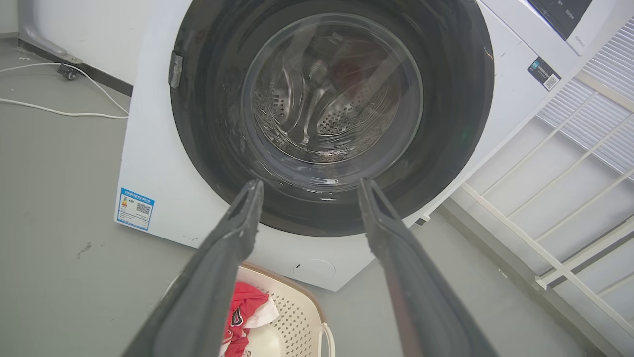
Is the distance from the camera to the surface at x=308, y=88 greater than the distance to the surface at x=455, y=254?
Answer: no
Measure the surface at x=455, y=254 to the surface at x=79, y=227, straight line. (Unit: cm) Just the number.
Answer: 160.5
Need the closer of the surface at x=100, y=49 and the surface at x=79, y=227 to the camera.
Answer: surface at x=79, y=227
How far is the surface at x=301, y=309 from where the picture was taken, in cm? Just the number.
Answer: 53.1
